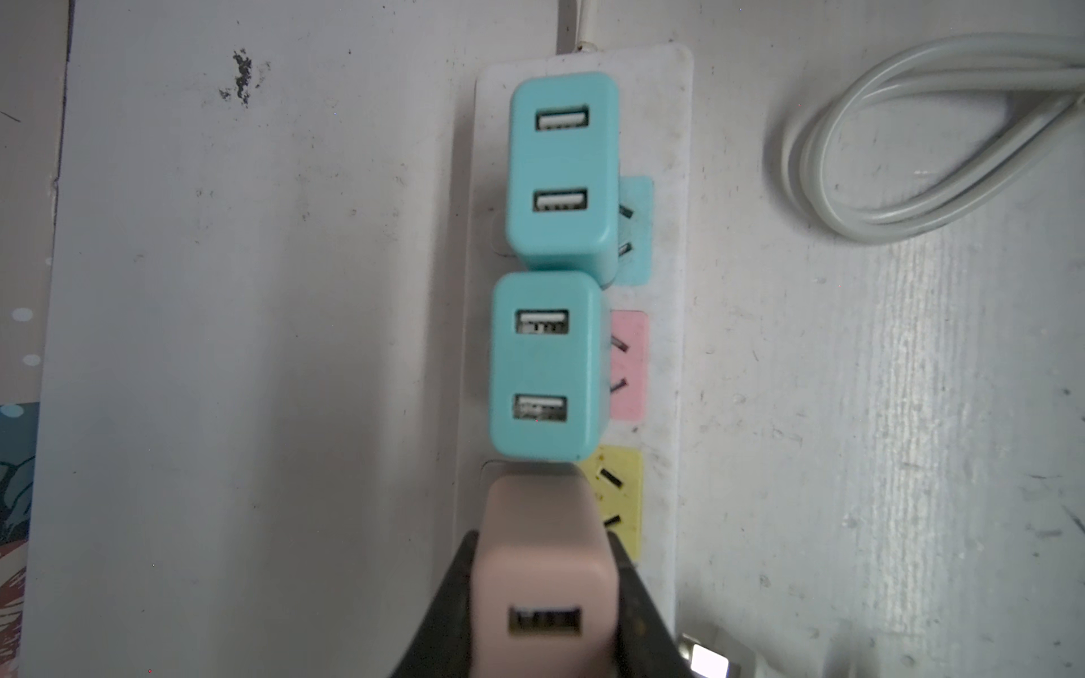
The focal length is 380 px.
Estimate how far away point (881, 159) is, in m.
0.137
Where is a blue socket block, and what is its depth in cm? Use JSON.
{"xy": [551, 309], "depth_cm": 8.6}
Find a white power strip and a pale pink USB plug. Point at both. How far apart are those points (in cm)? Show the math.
White power strip: at (650, 72), depth ≈ 12.7 cm
Pale pink USB plug: at (544, 573), depth ≈ 6.5 cm
Difference across the image ≈ 12.5 cm
Depth difference = 12.7 - 6.5 = 6.2 cm
Distance = √(difference across the image² + depth difference²) = √(12.5² + 6.2²) = 14.0 cm
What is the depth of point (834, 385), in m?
0.138
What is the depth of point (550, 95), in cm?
8.8
